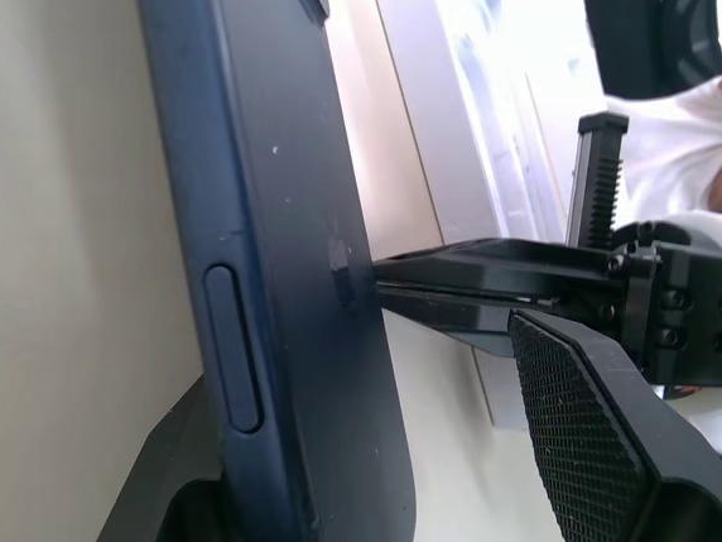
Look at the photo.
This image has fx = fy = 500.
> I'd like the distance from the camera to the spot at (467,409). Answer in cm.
The depth is 17.3 cm.
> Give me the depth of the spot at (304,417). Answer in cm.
Estimated at 6.3 cm.
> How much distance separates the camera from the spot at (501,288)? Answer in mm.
135 mm, roughly.
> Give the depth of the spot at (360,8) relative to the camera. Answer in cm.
About 16.5 cm.
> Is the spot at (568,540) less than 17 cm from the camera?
yes
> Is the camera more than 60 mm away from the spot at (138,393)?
yes
